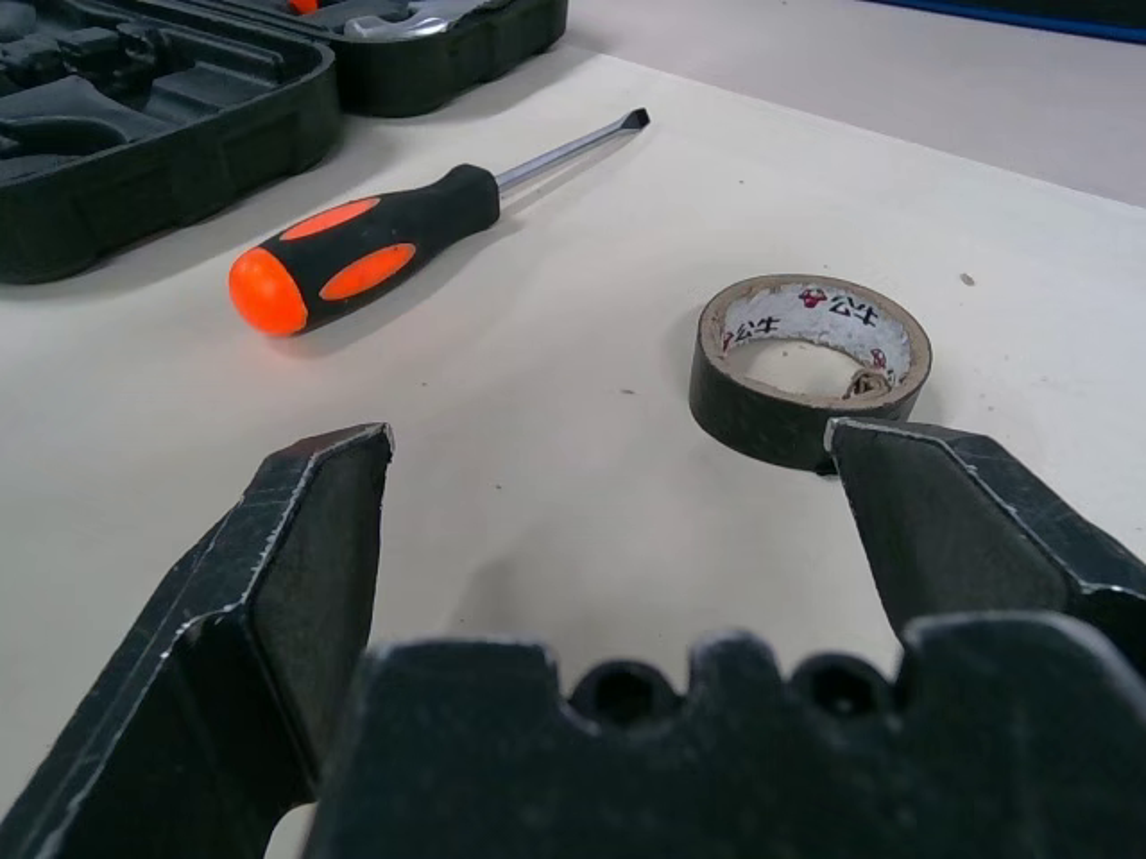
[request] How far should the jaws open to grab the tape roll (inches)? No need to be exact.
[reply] 2 in.
